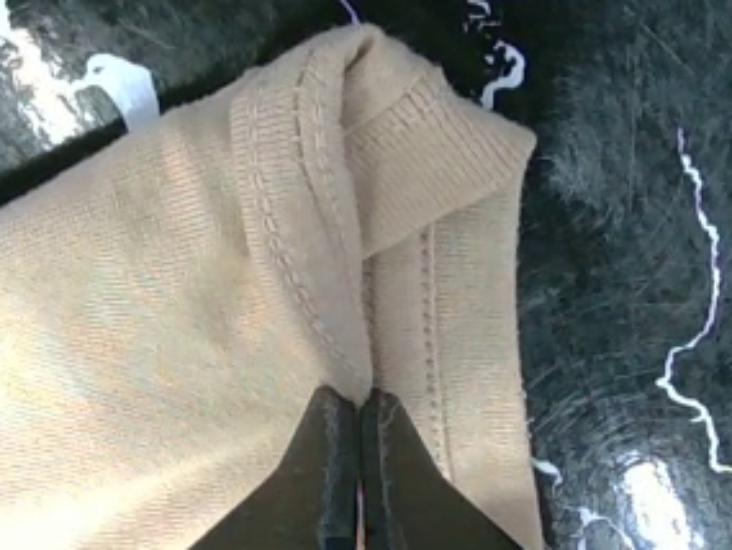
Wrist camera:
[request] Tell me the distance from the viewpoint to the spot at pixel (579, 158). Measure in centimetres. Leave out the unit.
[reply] 13.7
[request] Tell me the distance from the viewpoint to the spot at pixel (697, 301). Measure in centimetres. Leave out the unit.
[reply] 14.8
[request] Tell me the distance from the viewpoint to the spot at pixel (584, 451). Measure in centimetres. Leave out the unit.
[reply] 16.3
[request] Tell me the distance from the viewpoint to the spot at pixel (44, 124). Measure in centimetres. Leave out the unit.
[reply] 13.7
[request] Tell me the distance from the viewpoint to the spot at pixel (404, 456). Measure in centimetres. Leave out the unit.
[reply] 11.5
